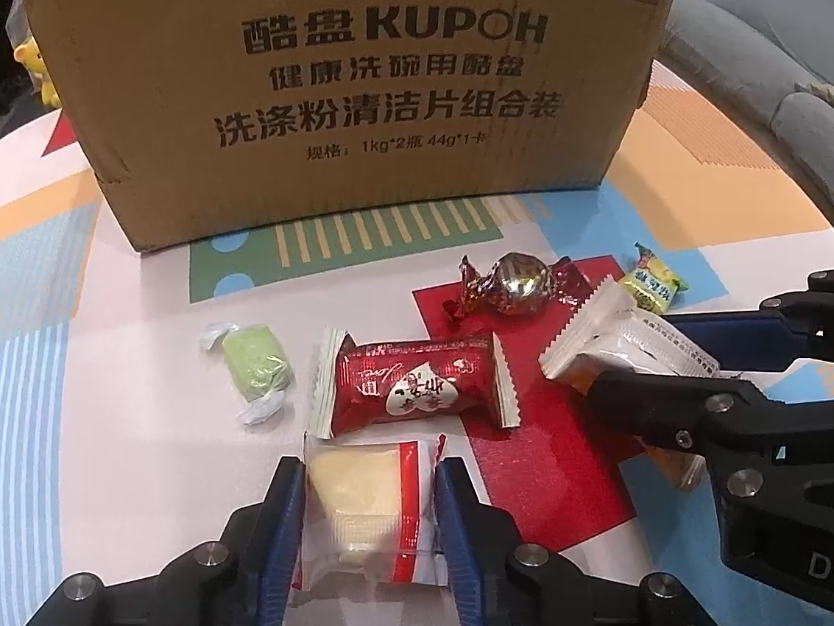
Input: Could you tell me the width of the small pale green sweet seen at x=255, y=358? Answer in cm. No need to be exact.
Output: about 2 cm
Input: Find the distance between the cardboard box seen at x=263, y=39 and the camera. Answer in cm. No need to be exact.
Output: about 11 cm
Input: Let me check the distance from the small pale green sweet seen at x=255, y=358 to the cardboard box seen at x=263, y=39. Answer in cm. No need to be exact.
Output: about 10 cm
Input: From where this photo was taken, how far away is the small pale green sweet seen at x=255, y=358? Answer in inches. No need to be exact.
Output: about 6 in
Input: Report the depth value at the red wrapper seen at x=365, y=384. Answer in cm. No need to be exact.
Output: about 13 cm
